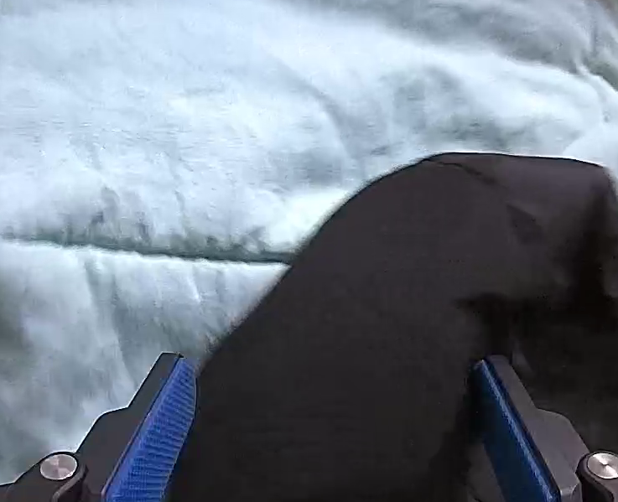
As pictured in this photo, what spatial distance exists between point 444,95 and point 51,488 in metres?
0.220

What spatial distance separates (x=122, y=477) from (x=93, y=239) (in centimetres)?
7.5

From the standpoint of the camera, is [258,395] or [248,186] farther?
[248,186]

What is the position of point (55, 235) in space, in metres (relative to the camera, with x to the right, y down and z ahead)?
(-0.068, -0.003, 0.127)

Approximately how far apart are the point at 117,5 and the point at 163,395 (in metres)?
0.122

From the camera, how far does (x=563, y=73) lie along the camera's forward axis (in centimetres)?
29.4

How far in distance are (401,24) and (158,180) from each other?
0.140 m

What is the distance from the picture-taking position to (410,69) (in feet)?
0.718

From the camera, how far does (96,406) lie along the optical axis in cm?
12.6

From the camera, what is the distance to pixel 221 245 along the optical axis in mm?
157

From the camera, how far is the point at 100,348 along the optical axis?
0.426 feet

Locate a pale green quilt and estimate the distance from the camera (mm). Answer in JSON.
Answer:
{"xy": [96, 32], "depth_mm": 142}

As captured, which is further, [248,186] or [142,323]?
[248,186]

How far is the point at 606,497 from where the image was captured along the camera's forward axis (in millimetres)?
65

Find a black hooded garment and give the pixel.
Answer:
(414, 367)

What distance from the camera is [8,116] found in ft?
0.403

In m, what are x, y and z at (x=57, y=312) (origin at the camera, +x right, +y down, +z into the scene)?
(-0.066, 0.017, 0.125)

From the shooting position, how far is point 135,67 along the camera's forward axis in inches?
5.83
